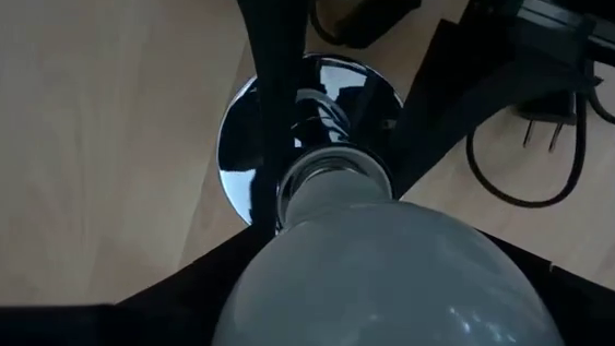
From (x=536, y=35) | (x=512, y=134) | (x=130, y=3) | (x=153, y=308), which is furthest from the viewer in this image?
(x=512, y=134)

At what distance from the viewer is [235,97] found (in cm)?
17.5

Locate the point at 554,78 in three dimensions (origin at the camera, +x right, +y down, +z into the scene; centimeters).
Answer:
(6.0, -2.3, 8.3)

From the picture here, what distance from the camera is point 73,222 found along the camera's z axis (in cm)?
19.2

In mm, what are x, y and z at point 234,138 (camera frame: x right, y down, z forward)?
(-35, -17, 173)

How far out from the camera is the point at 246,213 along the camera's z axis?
0.179 meters

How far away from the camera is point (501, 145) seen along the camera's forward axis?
19.8 centimetres

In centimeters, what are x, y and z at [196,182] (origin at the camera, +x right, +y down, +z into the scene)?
(-5.9, 0.5, 19.1)

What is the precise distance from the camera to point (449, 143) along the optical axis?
108 mm

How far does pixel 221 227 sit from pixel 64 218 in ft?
0.264

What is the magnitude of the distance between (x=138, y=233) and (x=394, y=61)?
0.165m

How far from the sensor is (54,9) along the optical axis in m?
0.163

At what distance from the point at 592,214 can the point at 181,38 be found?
0.262m

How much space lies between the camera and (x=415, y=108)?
122 mm

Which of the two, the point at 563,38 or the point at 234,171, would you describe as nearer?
the point at 563,38

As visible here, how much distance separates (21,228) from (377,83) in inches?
7.81

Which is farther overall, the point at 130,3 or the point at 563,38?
the point at 130,3

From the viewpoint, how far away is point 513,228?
0.706 feet

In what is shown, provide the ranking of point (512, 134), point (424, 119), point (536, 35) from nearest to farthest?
point (536, 35), point (424, 119), point (512, 134)

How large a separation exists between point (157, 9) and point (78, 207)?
110mm

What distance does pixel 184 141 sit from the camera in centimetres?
18.4

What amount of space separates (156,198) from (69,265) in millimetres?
63

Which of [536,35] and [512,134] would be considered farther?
[512,134]
